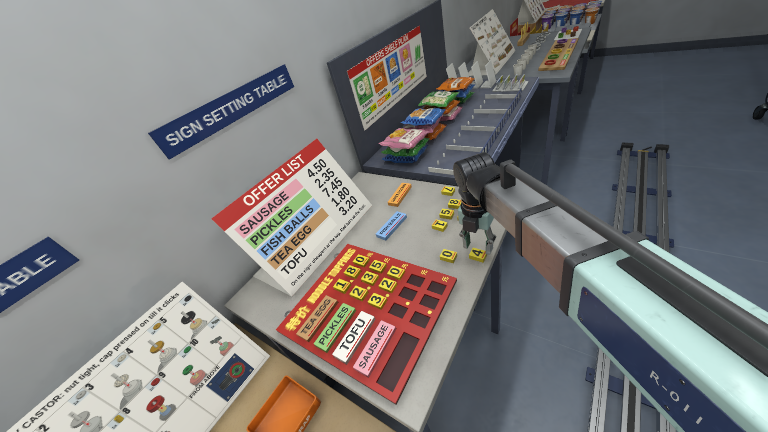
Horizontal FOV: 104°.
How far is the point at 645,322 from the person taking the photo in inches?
10.52

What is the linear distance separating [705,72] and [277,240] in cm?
418.2

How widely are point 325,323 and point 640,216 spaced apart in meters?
1.97

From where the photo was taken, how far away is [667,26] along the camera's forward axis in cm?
327.4

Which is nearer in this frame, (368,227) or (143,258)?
(143,258)

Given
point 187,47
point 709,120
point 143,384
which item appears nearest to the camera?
point 143,384

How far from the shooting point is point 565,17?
2.58 metres

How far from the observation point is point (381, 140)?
137.9cm

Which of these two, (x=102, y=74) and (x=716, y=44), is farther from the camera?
(x=716, y=44)

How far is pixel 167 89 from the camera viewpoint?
0.69 m

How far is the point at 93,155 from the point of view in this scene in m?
0.61

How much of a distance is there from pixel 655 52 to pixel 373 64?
4.06m

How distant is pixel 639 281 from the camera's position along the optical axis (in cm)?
29.8

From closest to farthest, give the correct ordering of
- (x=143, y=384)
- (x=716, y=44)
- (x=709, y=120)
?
(x=143, y=384) < (x=709, y=120) < (x=716, y=44)

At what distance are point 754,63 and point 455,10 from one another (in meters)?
3.17

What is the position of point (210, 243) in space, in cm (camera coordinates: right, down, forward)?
(-48.9, 7.8, 84.6)

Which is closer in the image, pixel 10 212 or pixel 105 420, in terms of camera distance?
pixel 10 212

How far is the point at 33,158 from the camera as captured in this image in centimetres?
54.6

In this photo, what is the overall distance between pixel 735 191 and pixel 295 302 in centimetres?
254.8

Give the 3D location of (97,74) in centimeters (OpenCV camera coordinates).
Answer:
(-56.7, -28.0, 59.4)

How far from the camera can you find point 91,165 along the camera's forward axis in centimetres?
61.2

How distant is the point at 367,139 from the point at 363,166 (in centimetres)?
11.7

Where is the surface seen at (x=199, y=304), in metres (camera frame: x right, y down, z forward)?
(-0.461, 0.221, 0.749)
